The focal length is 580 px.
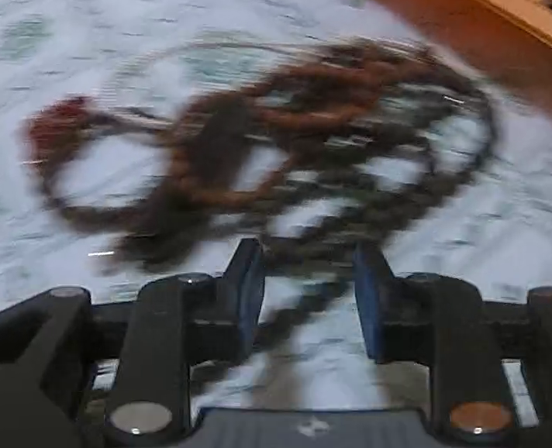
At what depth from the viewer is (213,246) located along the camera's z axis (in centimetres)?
20.6

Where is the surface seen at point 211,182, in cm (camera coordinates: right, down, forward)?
(-2.4, -1.5, 21.0)

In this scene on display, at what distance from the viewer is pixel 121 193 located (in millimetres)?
227

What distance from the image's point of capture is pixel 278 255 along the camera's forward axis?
200 mm

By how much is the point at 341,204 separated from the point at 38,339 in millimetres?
143

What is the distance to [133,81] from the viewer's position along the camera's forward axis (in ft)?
0.88

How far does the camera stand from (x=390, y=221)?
20.3 cm

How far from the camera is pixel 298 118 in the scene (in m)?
0.22

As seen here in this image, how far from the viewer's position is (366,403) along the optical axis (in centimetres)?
16.2

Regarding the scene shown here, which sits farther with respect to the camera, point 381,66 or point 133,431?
point 381,66

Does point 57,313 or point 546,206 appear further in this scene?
point 546,206

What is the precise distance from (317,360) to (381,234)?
52 mm

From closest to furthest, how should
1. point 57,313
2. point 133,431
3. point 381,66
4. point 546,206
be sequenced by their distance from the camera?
1. point 133,431
2. point 57,313
3. point 546,206
4. point 381,66

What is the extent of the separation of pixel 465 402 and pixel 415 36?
9.15 inches

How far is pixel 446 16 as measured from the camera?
10.67 inches

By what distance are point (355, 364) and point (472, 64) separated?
15.3 cm

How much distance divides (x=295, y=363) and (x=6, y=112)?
195 millimetres

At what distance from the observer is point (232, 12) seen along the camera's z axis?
294 millimetres

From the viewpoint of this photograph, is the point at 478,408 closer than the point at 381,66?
Yes

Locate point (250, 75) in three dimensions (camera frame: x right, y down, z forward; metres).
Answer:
(-0.012, -0.068, 0.261)

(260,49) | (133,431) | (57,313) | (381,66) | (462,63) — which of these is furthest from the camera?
(260,49)

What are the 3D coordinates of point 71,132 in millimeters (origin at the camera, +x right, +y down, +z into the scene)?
(-91, -38, 245)

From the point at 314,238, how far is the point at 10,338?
130mm
